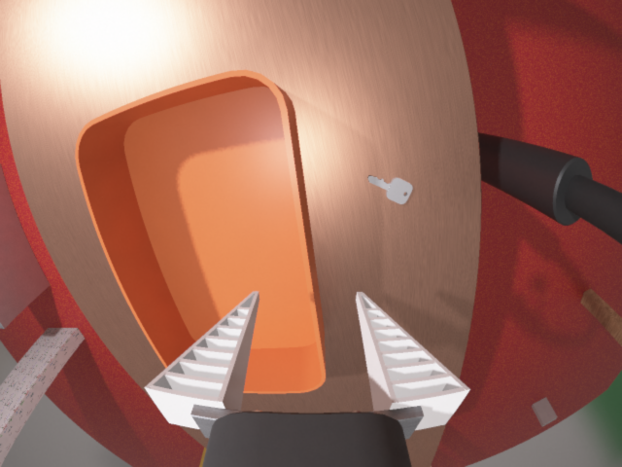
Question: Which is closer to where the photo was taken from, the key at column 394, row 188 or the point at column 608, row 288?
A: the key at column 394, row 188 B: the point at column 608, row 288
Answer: A

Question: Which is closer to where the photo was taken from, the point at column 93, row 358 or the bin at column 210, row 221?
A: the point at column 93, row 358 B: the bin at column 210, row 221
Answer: B

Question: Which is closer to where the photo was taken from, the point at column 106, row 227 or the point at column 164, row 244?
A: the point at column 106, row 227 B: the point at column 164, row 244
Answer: A

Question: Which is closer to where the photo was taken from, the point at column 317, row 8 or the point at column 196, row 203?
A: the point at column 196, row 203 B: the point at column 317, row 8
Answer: B

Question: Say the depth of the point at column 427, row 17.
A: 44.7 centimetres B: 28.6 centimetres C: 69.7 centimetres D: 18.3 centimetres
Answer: D

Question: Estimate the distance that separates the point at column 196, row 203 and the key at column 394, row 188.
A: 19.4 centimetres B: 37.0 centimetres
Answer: A

